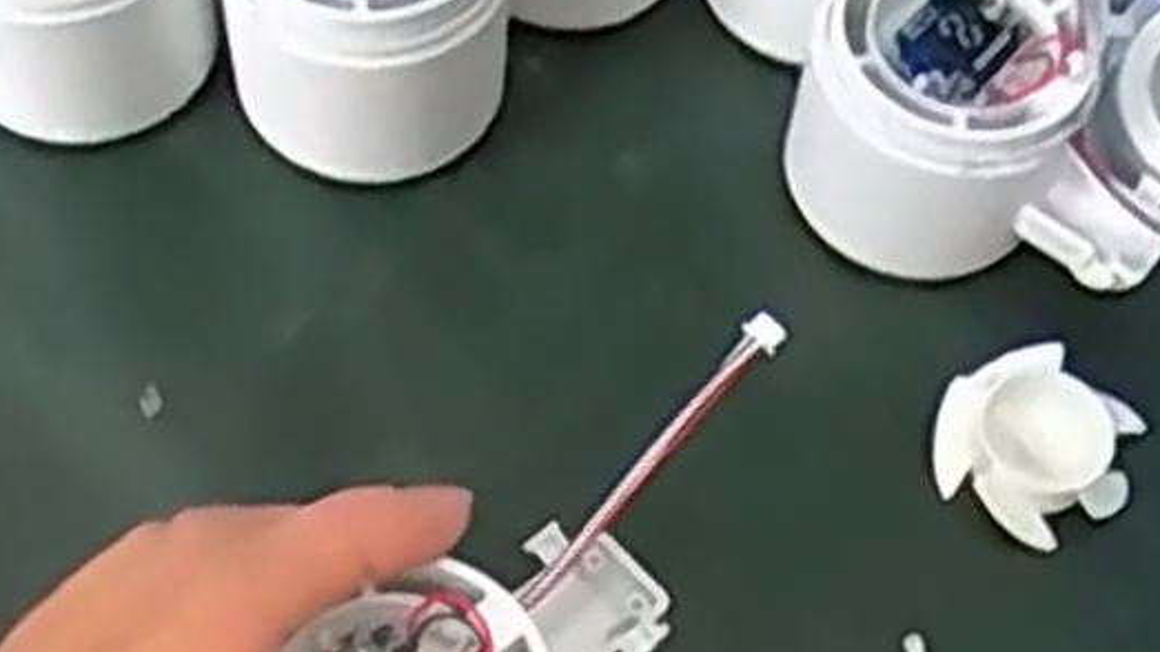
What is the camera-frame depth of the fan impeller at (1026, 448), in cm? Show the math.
Edges: (946, 389), (1128, 498)
True size across the view: about 4.4 cm
Size in the image = sqrt((1128 - 946)^2 + (498 - 389)^2) = 212 px
Focal length: about 1760 px
Depth = focal length * true size / size in the image = 1760 * 4.4 / 212 = 36.5 cm
